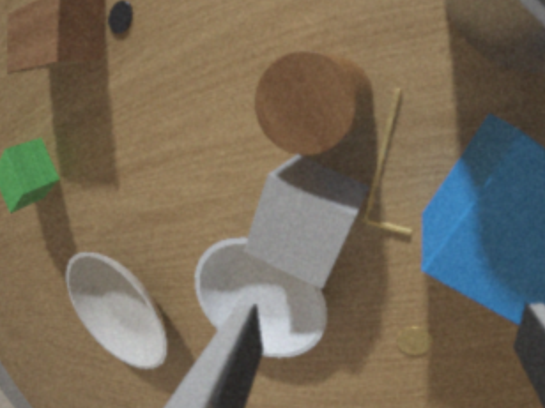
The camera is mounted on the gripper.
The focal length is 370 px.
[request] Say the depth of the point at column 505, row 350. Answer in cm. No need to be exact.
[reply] approximately 17 cm
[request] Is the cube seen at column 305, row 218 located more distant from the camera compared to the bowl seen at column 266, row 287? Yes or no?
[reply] no
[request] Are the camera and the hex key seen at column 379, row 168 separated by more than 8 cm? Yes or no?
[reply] yes
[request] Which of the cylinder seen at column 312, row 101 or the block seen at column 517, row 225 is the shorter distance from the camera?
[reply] the block
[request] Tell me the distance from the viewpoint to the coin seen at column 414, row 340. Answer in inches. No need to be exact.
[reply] approximately 7 in
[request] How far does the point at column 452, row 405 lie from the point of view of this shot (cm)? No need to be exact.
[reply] approximately 20 cm
